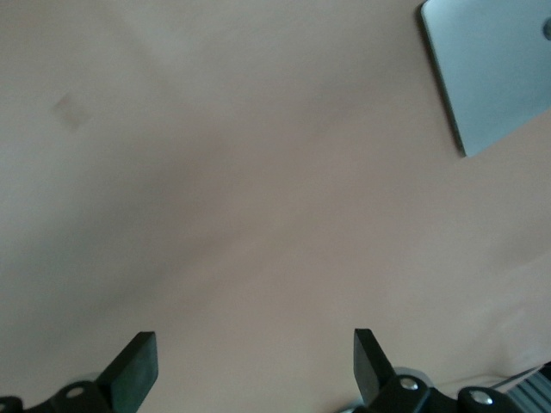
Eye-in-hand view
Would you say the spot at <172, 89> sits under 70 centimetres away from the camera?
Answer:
Yes
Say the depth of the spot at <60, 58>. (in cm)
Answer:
31.2 centimetres or so.
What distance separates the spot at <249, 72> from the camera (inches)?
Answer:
Looks like 14.0 inches.
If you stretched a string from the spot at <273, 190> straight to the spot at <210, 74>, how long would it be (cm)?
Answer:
Approximately 15.0 centimetres.
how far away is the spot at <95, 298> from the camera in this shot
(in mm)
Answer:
Around 414 millimetres.
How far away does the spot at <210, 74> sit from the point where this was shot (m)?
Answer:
The depth is 0.347 metres.
